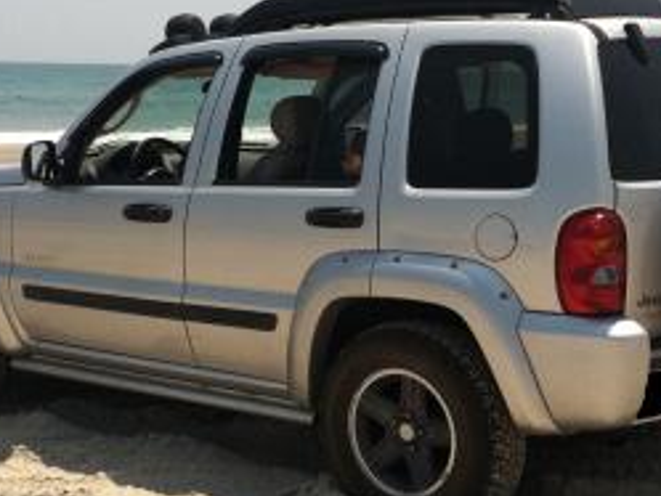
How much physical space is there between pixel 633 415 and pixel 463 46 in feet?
4.52

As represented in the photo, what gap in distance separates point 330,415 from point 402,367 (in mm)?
383

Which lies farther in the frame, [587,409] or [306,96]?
[306,96]

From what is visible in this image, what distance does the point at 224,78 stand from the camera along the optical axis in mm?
5351

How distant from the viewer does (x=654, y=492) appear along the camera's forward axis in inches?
201

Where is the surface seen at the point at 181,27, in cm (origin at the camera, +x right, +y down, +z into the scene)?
(-67, -99, 594)

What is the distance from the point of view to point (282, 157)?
5.17m

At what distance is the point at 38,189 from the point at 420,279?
2147mm

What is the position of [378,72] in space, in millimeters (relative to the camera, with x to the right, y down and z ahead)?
(174, -637, 4826)

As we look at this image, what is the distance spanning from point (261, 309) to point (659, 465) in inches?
68.3

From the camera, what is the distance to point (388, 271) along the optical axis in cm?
455

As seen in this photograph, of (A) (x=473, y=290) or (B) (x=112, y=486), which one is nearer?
(A) (x=473, y=290)

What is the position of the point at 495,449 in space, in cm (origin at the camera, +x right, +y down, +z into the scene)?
(54, 66, 442)

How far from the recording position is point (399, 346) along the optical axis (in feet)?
15.0

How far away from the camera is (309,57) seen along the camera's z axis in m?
5.10

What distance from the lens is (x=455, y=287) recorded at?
4383 millimetres

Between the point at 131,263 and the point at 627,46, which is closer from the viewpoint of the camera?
the point at 627,46

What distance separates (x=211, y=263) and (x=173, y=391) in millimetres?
592

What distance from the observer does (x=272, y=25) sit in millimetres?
5469

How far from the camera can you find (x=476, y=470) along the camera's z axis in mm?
4436

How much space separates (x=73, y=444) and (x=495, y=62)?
2470mm
